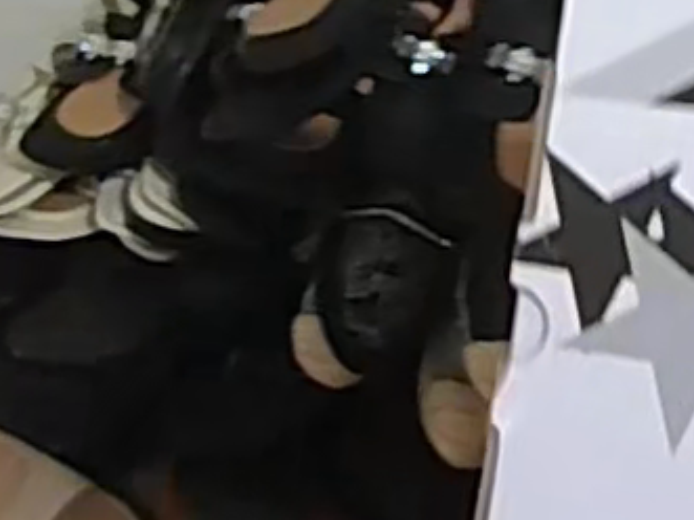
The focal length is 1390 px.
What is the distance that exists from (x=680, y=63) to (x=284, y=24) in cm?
41.2

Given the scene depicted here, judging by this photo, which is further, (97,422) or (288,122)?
(97,422)

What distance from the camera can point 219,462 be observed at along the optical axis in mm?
929

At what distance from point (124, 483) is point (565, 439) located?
62.0cm

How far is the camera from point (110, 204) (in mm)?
926

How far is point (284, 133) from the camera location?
2.461ft

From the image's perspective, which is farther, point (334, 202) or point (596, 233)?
point (334, 202)

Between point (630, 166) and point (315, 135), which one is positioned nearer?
point (630, 166)

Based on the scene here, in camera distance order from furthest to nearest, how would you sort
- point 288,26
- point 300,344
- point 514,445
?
point 300,344, point 288,26, point 514,445

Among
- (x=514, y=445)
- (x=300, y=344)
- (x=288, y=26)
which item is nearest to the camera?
(x=514, y=445)

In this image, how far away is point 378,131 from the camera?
823 mm

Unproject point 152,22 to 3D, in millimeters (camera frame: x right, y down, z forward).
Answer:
(-125, -153, 886)

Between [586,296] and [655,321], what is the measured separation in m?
0.02

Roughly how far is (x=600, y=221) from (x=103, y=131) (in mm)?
584

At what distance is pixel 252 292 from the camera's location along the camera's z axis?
3.016 feet

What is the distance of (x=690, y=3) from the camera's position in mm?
357

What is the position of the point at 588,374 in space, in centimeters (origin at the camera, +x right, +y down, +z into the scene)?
(5.6, 2.7, 32.5)

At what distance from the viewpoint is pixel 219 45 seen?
2.542ft

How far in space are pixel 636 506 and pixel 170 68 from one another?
53.3 centimetres

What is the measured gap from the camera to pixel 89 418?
0.90 metres

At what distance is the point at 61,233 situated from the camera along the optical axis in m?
0.94

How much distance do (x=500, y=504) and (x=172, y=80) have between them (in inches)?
20.49

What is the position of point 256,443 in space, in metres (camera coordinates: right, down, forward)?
(-0.060, 0.123, 0.939)
